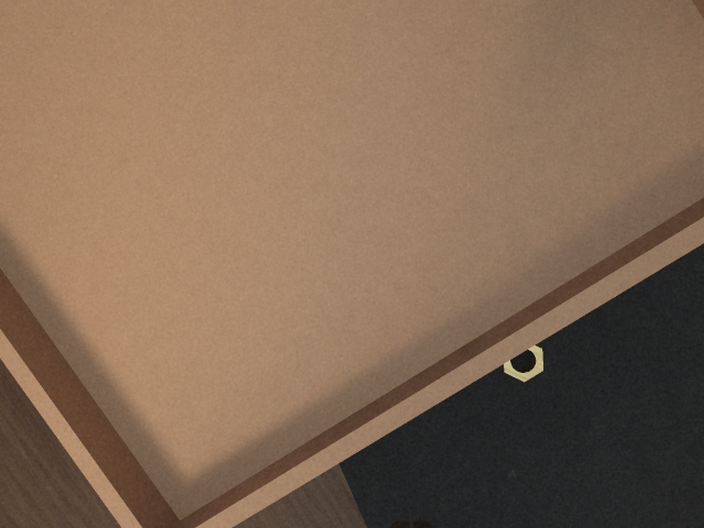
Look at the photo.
### What's the distance to the tray at (318, 218) from the camera position?
0.219 m

### Camera distance of pixel (490, 327)?
0.217 m

### Estimate depth: pixel (120, 12).
0.218 m

### Compute the depth of pixel (322, 350) in camera coordinates.
0.226 m

